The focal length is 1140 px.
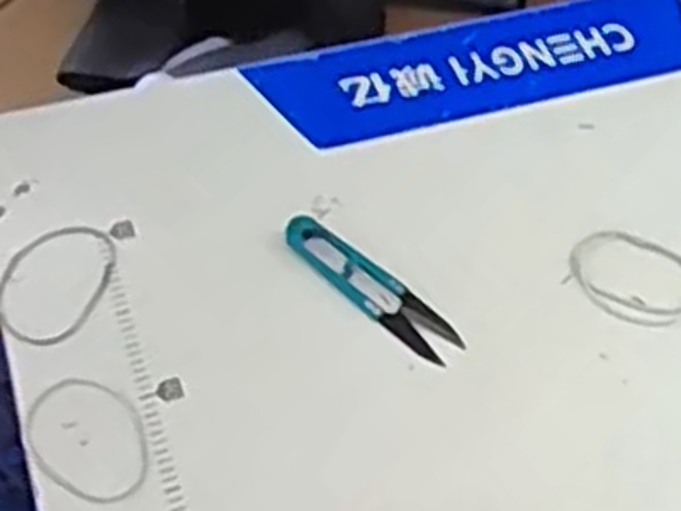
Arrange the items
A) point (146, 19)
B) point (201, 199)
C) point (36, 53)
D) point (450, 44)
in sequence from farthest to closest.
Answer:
point (36, 53) → point (146, 19) → point (450, 44) → point (201, 199)

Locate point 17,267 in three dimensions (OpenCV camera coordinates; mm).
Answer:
(-150, 7, 556)

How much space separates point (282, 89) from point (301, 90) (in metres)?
0.010

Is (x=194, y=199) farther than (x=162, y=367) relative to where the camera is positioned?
Yes

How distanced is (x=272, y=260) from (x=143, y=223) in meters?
0.069

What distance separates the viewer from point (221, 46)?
78.4 centimetres

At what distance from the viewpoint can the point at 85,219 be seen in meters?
0.582

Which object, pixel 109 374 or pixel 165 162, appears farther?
pixel 165 162

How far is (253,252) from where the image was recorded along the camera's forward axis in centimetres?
56.7

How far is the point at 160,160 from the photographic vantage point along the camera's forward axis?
1.991 feet

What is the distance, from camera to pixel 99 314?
54.3 cm

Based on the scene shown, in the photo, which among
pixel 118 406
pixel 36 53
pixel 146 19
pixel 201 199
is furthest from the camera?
pixel 36 53

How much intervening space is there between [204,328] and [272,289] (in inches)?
1.51

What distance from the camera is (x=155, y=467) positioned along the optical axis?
497 millimetres

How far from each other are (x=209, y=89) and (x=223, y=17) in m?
0.147

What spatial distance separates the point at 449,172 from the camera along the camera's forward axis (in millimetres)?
624

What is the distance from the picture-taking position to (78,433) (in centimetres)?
50.4

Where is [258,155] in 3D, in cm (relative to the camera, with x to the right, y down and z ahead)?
(-4.1, -5.1, 60.0)

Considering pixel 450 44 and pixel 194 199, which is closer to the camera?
pixel 194 199

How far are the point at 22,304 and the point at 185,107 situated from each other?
0.479 feet

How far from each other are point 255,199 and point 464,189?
12.0 centimetres

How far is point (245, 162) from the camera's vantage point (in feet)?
1.957

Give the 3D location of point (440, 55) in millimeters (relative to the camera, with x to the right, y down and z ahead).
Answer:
(58, -114, 658)
